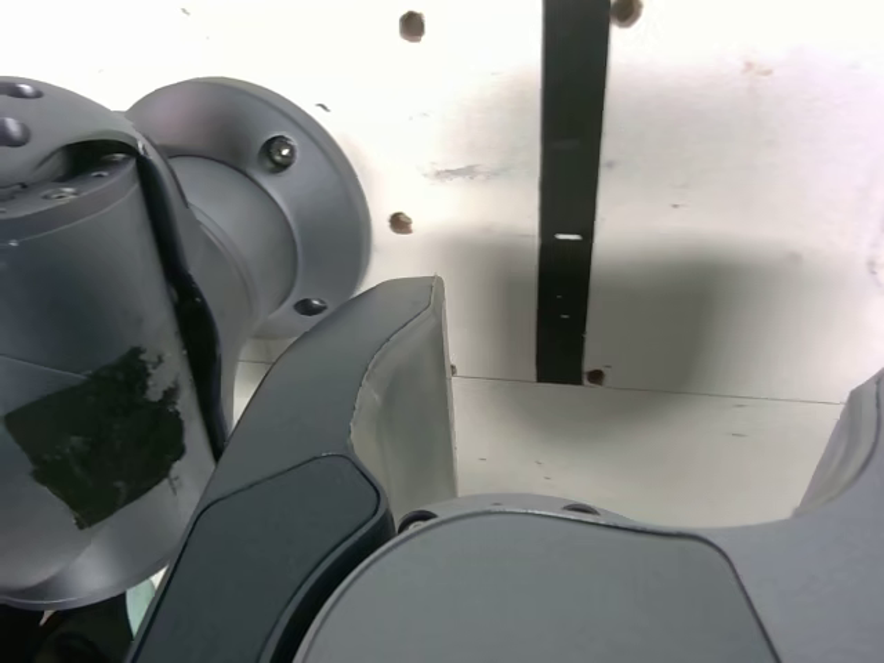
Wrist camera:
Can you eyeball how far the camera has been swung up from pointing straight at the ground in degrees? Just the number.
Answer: 35
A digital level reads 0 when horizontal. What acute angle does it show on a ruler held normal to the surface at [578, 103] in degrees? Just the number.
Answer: 89
